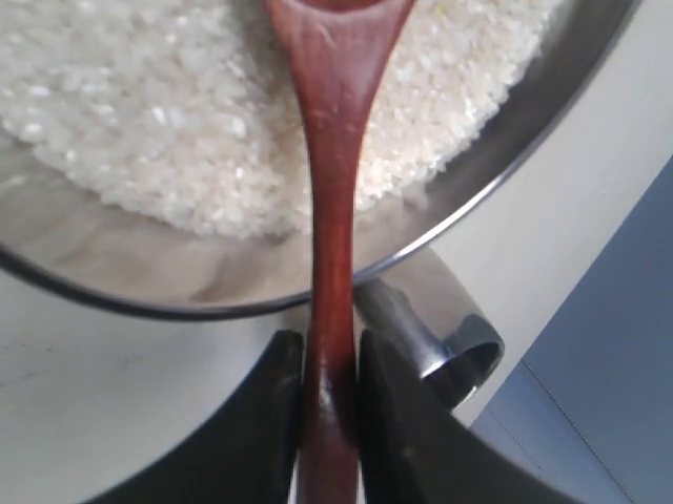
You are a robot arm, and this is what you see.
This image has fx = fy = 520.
At what distance from the camera does the rice at (x=158, y=116) appear? Use millimeters. Number only.
96
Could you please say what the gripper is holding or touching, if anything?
The gripper is holding the handle of a reddish-brown wooden spoon.
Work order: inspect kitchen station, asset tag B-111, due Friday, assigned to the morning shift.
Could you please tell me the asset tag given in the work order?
The asset tag in the work order is B-111.
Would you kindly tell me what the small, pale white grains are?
The small, pale white grains are rice.
Which is at less depth: point (x=419, y=128) or the spoon at (x=334, y=189)?
spoon at (x=334, y=189)
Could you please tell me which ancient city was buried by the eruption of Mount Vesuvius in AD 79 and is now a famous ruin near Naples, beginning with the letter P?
Pompeii
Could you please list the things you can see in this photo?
I can see a reddish-brown wooden spoon, a round metal container of rice, a shiny hollow metal tube and the dark fingers of a gripper.
